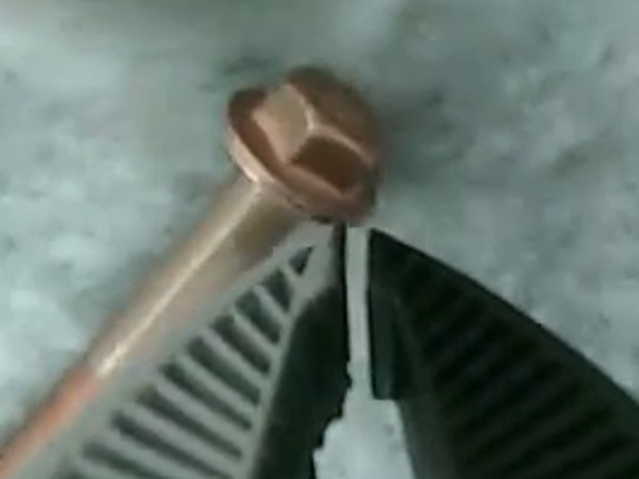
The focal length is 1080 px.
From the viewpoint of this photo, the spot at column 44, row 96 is 14.0 cm away.
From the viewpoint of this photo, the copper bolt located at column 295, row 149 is 12.6 cm away.
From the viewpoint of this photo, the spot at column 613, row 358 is 13.4 cm away.
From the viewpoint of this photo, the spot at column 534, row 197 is 12.9 cm away.
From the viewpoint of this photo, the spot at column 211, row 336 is 11.4 cm away.
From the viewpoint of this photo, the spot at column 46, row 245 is 14.8 cm away.
